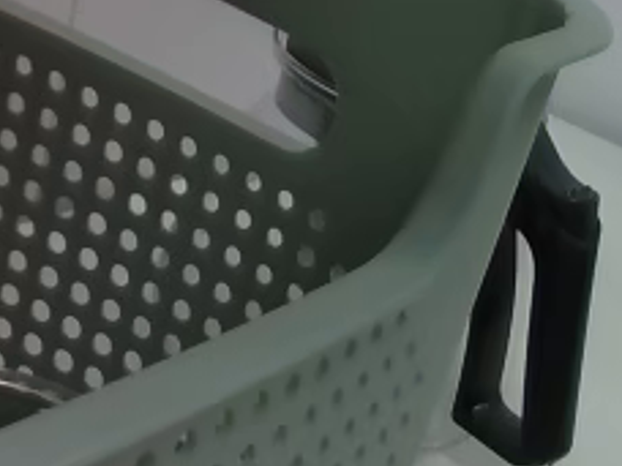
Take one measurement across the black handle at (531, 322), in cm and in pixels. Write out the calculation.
True size ≈ 9.8 cm
Edge pixels: (506, 458), (563, 161)
Size in pixels = √((563 - 506)² + (458 - 161)²) = 302 px
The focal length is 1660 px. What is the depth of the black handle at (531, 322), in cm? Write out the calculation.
Distance from the camera = focal length × true size / size in pixels = 1660 × 9.8 / 302 = 53.9 cm
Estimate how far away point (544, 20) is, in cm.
35.1
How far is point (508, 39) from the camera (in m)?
0.363
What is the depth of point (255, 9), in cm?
39.3
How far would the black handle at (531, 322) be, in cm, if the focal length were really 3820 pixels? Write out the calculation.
Distance from the camera = focal length × true size / size in pixels = 3820 × 9.8 / 302 = 124.0 cm
